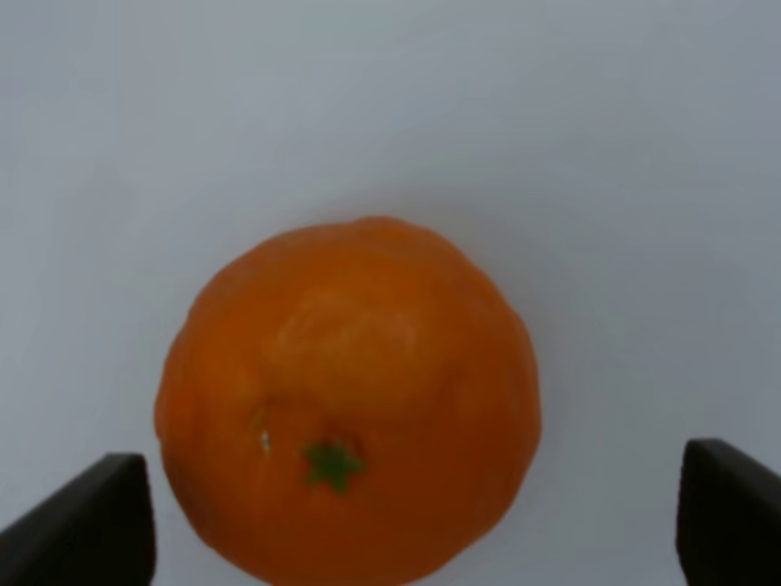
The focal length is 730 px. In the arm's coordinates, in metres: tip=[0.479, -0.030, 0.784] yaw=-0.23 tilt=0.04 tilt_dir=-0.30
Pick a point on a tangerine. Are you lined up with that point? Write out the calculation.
Tangerine: at (348, 408)
Where the gripper would land: (417, 487)
Gap right in the picture ≈ -0.011 m
Gap up in the picture ≈ 0.018 m
Picture right, in the arm's axes = (cos(yaw), sin(yaw)) = (cos(-0.23), sin(-0.23)) = (0.974, -0.228)
Picture up, in the arm's axes = (-sin(yaw), cos(yaw)) = (0.228, 0.974)
Move = gap right * picture right + gap up * picture up = -0.011 * (0.974, -0.228) + 0.018 * (0.228, 0.974) = (-0.007, 0.020) m
New position = tip + move = (0.479, -0.030) + (-0.007, 0.020) = (0.472, -0.010) m
Distance to move = sqrt((-0.007)^2 + 0.020^2) = 0.021 m
Lined up (within 0.02 m)? 0.021 >= 0.02, so no
